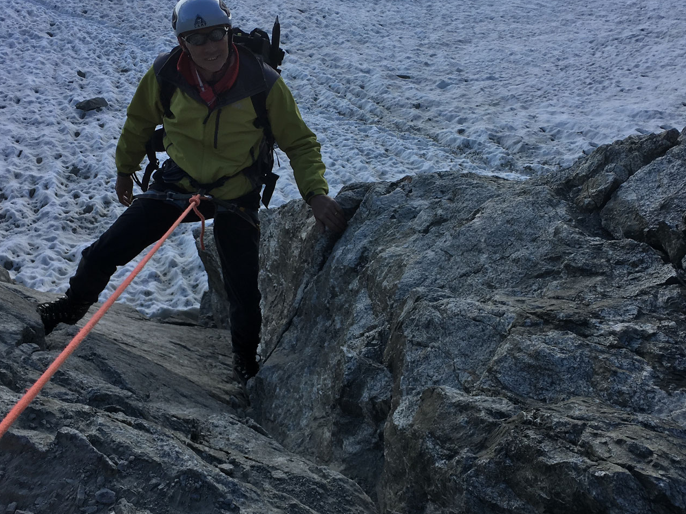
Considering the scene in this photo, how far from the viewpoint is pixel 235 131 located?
4537 mm

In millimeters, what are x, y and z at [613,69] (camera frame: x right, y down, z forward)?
(4574, -3166, 11604)

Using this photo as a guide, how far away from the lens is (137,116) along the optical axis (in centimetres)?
480

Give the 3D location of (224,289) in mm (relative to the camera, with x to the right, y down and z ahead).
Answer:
(-1085, 298, 6416)

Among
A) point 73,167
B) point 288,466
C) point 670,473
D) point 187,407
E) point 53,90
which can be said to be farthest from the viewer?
point 53,90

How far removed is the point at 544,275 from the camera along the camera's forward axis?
12.6 feet

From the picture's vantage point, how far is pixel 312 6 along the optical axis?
602 inches

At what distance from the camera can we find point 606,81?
11.3 metres

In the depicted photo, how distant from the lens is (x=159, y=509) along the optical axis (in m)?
2.63

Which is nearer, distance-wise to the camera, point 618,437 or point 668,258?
point 618,437

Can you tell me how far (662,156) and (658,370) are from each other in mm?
1774

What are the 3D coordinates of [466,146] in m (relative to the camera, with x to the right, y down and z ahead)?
(1.74, -1.55, 9.70)

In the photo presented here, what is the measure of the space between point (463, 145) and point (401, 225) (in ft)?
17.2

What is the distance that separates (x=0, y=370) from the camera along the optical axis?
11.5ft

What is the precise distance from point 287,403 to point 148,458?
180 cm

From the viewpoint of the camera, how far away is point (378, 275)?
4417 mm

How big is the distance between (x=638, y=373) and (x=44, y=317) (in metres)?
3.83

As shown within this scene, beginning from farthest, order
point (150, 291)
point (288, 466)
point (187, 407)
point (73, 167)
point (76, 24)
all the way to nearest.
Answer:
point (76, 24) > point (73, 167) > point (150, 291) > point (187, 407) > point (288, 466)

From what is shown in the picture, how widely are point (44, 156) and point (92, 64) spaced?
3367mm

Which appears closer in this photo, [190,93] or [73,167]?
[190,93]

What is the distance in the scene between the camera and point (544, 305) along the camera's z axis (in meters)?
3.48

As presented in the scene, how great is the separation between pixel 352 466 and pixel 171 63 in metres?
2.72

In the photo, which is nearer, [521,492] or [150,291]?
[521,492]
